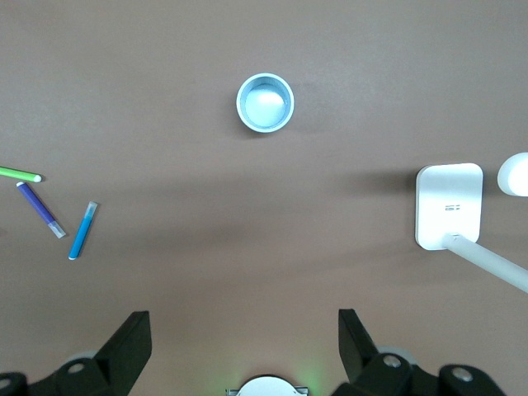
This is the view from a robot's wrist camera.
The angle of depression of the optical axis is 78 degrees.
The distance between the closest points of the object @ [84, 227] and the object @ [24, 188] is 0.02 m.
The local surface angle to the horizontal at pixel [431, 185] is 1 degree.
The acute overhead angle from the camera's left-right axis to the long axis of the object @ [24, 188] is 59 degrees.
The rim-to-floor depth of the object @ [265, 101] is 0.09 m.
